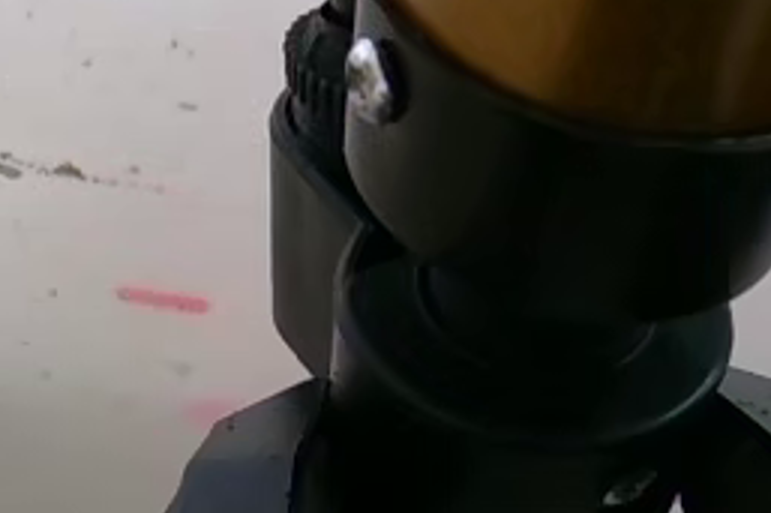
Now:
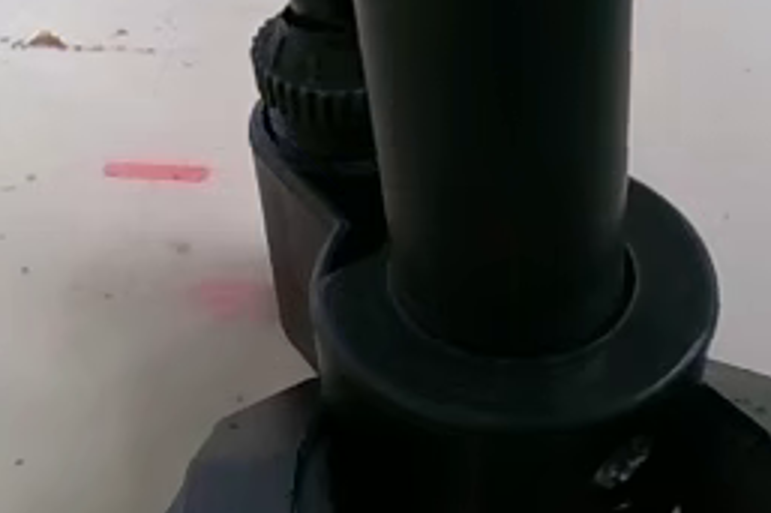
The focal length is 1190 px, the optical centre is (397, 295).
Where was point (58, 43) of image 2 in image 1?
[78, 174]
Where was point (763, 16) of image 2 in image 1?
hidden
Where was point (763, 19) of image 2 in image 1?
hidden
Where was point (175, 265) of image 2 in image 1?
[177, 383]
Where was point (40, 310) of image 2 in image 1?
[59, 411]
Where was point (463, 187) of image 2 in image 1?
moved
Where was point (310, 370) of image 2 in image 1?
on the gripper
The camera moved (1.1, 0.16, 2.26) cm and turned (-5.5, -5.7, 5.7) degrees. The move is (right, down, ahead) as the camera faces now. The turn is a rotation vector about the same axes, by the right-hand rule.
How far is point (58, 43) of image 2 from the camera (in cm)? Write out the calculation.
In image 1: (78, 174)
Lens distortion: small
Without the rotation = (78, 174) rotated by (5.5, 5.7, -5.7) degrees = (183, 88)
Shift in x = 183 - 58 = 125 px
Pixels from centre = 183 - 397 = -214 px
Depth = (focal length × move right - pixels from centre × move ahead) / shift = (1190 × 1.1 - (-214) × 2.26) / 125 = (1309 - (-483.64)) / 125 = 1792.64 / 125 = 14.3 cm
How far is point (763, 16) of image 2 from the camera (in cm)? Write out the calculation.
In image 1: hidden, so can't triangulate
Depth by eye ≈ 15.1 cm
